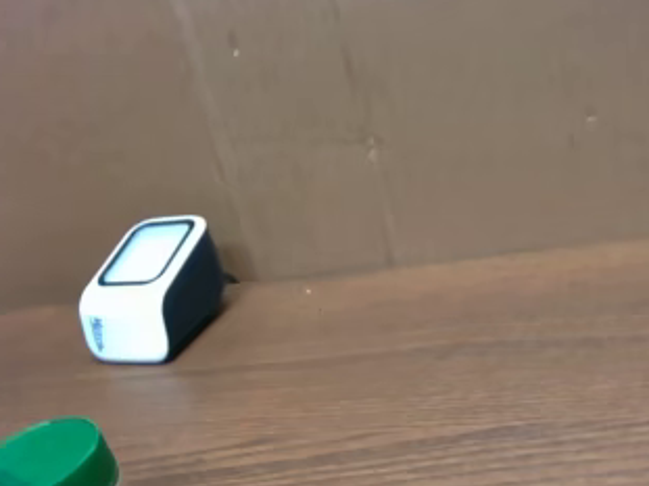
With +z pointing forward from the camera, does the jar have the greater z coordinate compared with the white barcode scanner?
1: no 2: yes

1

Say someone nudges the white barcode scanner straight away from the middle of the picture. Would it slide left or right?
1: right 2: left

2

Which way should the jar be pushed to move it toward the nearest side edge of the photo, left or right?
1: right 2: left

2

